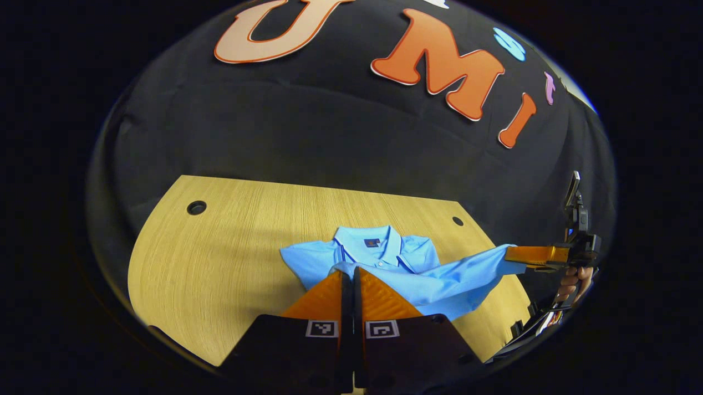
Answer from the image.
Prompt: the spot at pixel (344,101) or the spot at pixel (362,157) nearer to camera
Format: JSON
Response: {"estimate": "spot at pixel (344,101)"}

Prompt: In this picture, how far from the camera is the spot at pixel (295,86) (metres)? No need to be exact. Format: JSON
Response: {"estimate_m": 0.30}

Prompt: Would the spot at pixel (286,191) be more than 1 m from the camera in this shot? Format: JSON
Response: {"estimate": false}

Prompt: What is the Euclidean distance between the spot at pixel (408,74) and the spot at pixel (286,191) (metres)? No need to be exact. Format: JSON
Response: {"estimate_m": 0.47}

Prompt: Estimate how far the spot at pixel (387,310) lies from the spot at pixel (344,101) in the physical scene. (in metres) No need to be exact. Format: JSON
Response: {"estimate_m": 0.42}

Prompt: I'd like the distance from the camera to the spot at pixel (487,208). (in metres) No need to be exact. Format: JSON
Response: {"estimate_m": 0.77}

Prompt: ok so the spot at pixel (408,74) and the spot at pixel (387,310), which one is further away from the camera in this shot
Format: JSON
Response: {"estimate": "spot at pixel (408,74)"}

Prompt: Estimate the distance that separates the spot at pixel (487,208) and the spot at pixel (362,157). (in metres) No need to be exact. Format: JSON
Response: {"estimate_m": 0.80}

